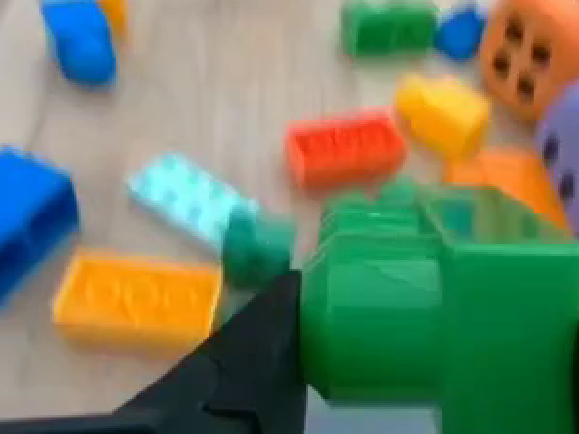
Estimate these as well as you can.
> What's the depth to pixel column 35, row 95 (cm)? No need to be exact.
Roughly 38 centimeters.
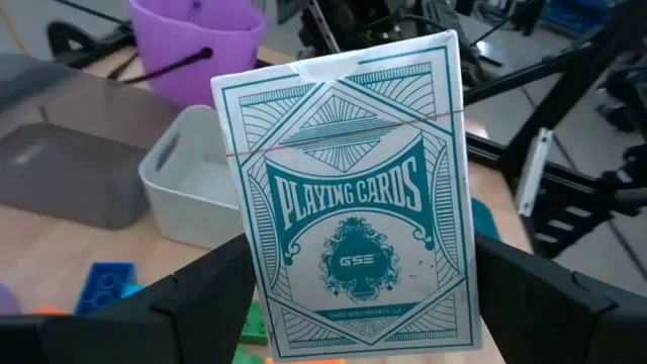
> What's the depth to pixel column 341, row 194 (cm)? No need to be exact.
Roughly 9 centimeters.
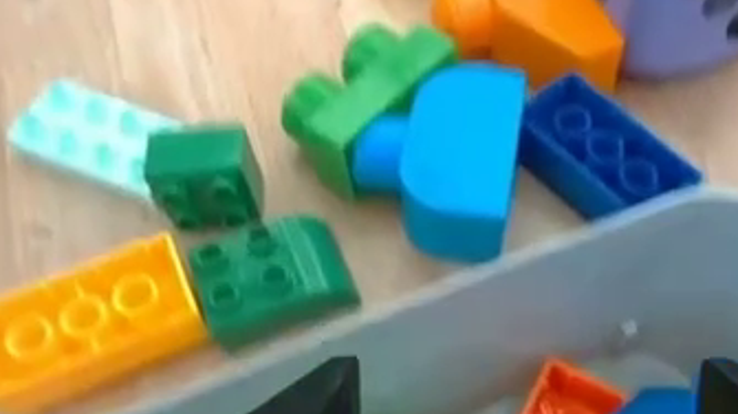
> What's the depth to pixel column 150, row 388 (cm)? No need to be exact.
Roughly 23 centimeters.
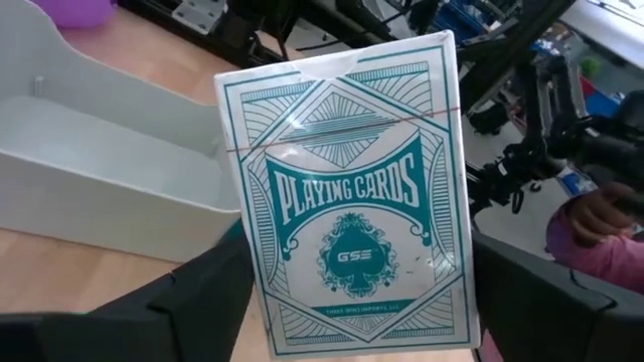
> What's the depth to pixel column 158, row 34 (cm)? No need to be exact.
Roughly 43 centimeters.
